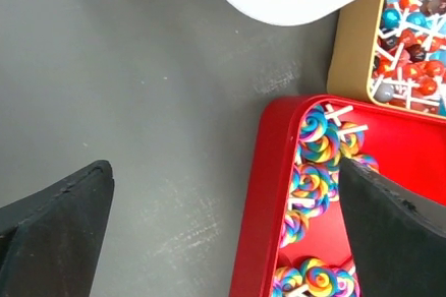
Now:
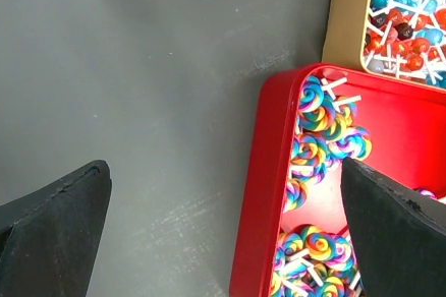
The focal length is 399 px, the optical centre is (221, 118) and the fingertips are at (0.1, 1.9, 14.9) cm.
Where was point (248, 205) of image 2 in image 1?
[245, 237]
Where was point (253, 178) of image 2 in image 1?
[250, 210]
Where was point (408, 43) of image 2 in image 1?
[421, 65]
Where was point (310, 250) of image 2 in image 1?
[309, 286]
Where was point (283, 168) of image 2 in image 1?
[282, 196]
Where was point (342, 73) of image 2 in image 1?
[347, 103]
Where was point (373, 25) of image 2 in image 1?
[382, 49]
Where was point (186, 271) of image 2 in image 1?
out of view
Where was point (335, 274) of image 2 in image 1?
out of view
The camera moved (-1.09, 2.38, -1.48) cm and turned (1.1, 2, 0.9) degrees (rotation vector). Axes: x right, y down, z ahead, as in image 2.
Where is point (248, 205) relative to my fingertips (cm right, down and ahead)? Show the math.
Same point in image 1: (245, 237)
Lens distortion: small
Without the rotation = (245, 237) rotated by (-1.1, -2, -0.9) degrees = (233, 245)
Disparity in y = 245 − 205 = 40 px
Pixels from centre = 245 − 118 = 127 px
Depth = (focal length × move down − pixels from centre × move ahead) ÷ disparity = (399 × 2.38 − 127 × (-1.48)) ÷ 40 = (949.62 − (-187.96)) ÷ 40 = 1137.58 ÷ 40 = 28.4 cm
Right of the camera = (x − centre x) × depth ÷ focal length = (248 − 221) × 28.4 ÷ 399 = 1.9 cm
Down from the camera = (y − centre y) × depth ÷ focal length = (205 − 118) × 28.4 ÷ 399 = 6.2 cm
Offset = (right, down, depth) − fingertips = (1.9, 6.2, 28.4) − (0.1, 1.9, 14.9) = (1.8, 4.3, 13.5) cm
Would closing now pinch that exact spot? no
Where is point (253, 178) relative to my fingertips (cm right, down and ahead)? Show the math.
Same point in image 1: (250, 210)
Lens distortion: small
Without the rotation = (250, 210) rotated by (-1.1, -2, -0.9) degrees = (238, 218)
Disparity in y = 218 − 178 = 40 px
Pixels from centre = 218 − 118 = 100 px
Depth = (focal length × move down − pixels from centre × move ahead) ÷ disparity = (399 × 2.38 − 100 × (-1.48)) ÷ 40 = (949.62 − (-148)) ÷ 40 = 1097.62 ÷ 40 = 27.4 cm
Right of the camera = (x − centre x) × depth ÷ focal length = (253 − 221) × 27.4 ÷ 399 = 2.2 cm
Down from the camera = (y − centre y) × depth ÷ focal length = (178 − 118) × 27.4 ÷ 399 = 4.1 cm
Offset = (right, down, depth) − fingertips = (2.2, 4.1, 27.4) − (0.1, 1.9, 14.9) = (2.1, 2.2, 12.5) cm
Would closing now pinch that exact spot? no
